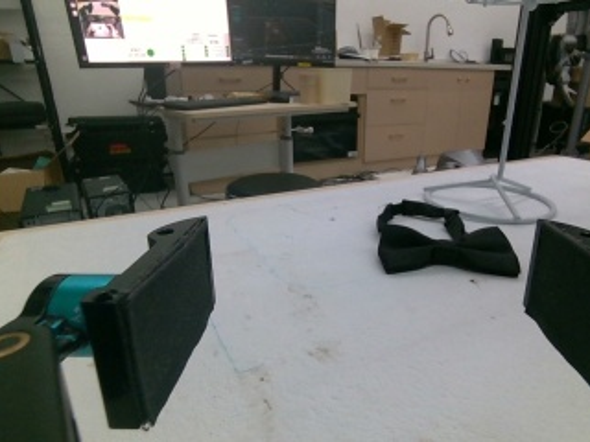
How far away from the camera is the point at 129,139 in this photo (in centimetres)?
243.5

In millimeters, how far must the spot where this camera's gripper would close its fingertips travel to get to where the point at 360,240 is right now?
232

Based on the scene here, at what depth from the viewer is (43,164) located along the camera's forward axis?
222.4 cm

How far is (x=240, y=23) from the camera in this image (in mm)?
1780

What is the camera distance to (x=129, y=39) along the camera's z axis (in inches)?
59.44

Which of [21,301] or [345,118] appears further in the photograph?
[345,118]

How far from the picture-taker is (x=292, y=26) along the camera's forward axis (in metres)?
1.87

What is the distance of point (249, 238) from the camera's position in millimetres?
350

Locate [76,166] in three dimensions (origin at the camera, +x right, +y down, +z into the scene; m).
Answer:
(-1.268, -0.318, 2.449)

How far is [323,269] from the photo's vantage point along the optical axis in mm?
292

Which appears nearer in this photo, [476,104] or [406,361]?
[406,361]

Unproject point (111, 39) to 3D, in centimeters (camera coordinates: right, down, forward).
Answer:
(-64.6, -64.5, 147.4)

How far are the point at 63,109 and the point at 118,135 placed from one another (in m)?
0.55

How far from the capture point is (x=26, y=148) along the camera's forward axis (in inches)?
100.16

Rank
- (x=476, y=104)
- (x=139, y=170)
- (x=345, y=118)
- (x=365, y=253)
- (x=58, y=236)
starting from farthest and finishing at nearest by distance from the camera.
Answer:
(x=476, y=104) → (x=345, y=118) → (x=139, y=170) → (x=58, y=236) → (x=365, y=253)

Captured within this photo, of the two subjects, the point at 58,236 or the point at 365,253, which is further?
the point at 58,236

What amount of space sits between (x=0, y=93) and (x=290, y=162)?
1.88m

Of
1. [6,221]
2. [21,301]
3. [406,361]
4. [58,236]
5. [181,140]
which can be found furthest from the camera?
[6,221]

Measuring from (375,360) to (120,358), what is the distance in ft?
0.52

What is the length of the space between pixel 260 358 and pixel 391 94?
293.5 centimetres

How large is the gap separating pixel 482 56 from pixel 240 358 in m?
3.79

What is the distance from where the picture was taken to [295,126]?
2684mm

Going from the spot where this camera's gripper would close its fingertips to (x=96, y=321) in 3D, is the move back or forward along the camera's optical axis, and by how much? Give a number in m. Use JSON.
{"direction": "back", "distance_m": 0.049}

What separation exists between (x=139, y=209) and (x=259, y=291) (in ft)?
7.49

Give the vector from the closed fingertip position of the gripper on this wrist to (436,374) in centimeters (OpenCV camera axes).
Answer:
(4.8, 6.6, 7.4)

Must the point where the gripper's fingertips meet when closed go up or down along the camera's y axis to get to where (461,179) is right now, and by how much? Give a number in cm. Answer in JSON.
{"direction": "up", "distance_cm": 6.3}

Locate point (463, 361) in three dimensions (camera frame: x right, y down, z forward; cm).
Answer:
(8.5, 7.1, 19.4)
